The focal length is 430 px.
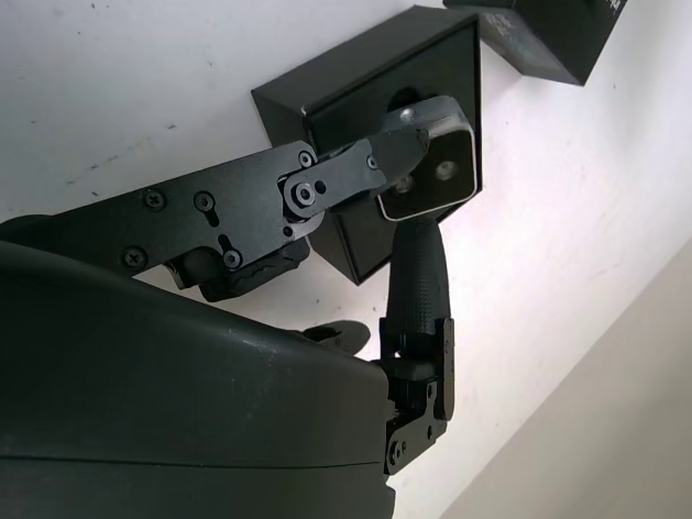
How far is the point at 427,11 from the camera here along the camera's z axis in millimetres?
172

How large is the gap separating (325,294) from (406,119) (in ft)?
0.371

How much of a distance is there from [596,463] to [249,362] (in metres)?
0.911

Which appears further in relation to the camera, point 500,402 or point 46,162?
point 500,402

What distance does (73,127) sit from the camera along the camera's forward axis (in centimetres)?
13.5

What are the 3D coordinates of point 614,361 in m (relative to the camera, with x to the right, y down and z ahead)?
(0.517, 0.196, 0.816)

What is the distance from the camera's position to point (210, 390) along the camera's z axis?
0.203 ft

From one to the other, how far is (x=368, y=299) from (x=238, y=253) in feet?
0.580

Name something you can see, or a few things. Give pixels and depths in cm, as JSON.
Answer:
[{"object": "black box", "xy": [368, 116], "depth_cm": 15.2}]

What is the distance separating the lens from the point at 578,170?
350 mm

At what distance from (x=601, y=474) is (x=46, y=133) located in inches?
36.40

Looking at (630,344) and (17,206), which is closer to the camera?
(17,206)

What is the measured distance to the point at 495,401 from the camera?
47.6 centimetres

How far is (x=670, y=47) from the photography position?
0.352 m

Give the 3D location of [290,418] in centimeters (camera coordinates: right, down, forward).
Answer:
(-0.9, 2.7, 7.3)

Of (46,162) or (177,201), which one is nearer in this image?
(177,201)

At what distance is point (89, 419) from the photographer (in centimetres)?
5.1

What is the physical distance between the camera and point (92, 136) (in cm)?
13.9
